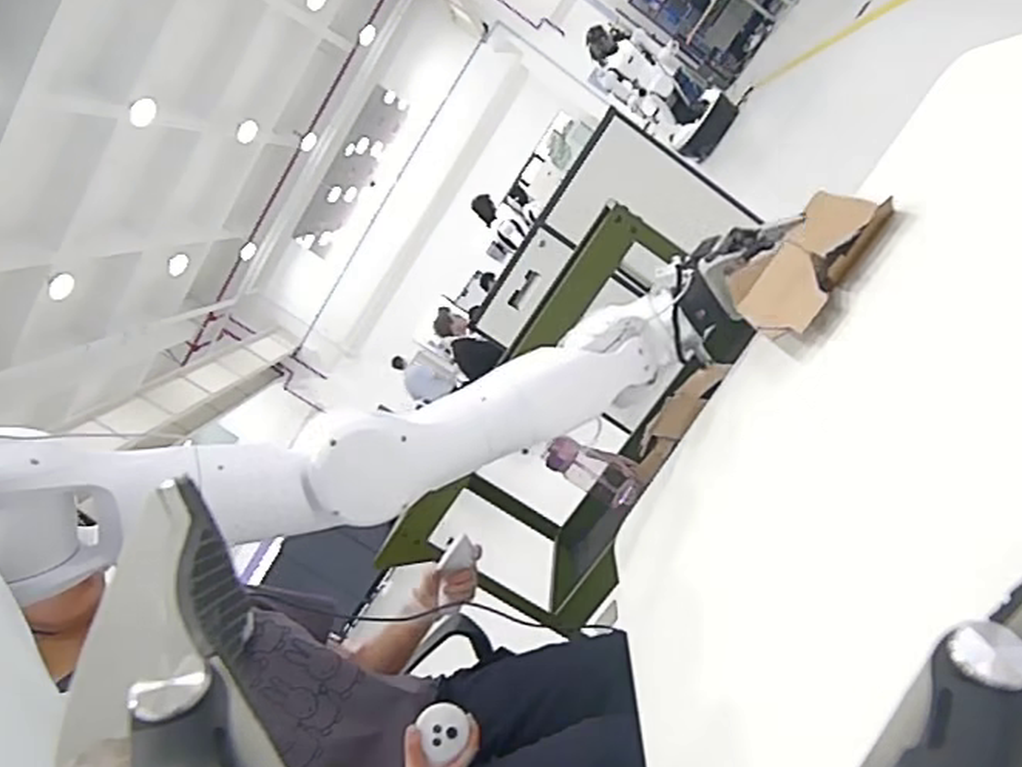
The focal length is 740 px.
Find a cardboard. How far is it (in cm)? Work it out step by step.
Position in the image: (785, 286)
Endpoints: (749, 323), (870, 202)
Apparent size = sqrt((870 - 749)^2 + (323 - 202)^2) = 171 px
Physical size: about 14.5 cm
Depth = focal length * physical size / apparent size = 740 * 14.5 / 171 = 62.7 cm
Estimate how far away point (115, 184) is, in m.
5.112
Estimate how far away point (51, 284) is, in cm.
501.2
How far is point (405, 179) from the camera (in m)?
6.405
